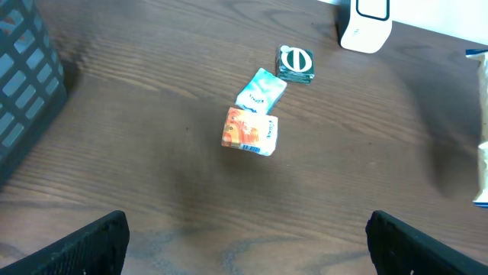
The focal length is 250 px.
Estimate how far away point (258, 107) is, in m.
0.369
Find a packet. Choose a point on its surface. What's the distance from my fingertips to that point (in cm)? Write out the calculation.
Where the fingertips would meet: pixel (243, 225), depth ~ 9.5 cm
Packet: pixel (258, 98), depth ~ 37.3 cm
Ahead = object depth - fingertip depth = 37.3 - 9.5 = 27.8 cm
Right of the fingertips ~ 1.9 cm
Down from the fingertips ~ -9.4 cm
Distance = sqrt(ahead**2 + right**2 + down**2) = sqrt(27.8**2 + 1.9**2 + (-9.4)**2) = 29.4 cm
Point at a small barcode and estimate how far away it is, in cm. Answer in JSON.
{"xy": [255, 149], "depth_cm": 34.6}
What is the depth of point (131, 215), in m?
0.293
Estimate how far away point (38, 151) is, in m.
0.305
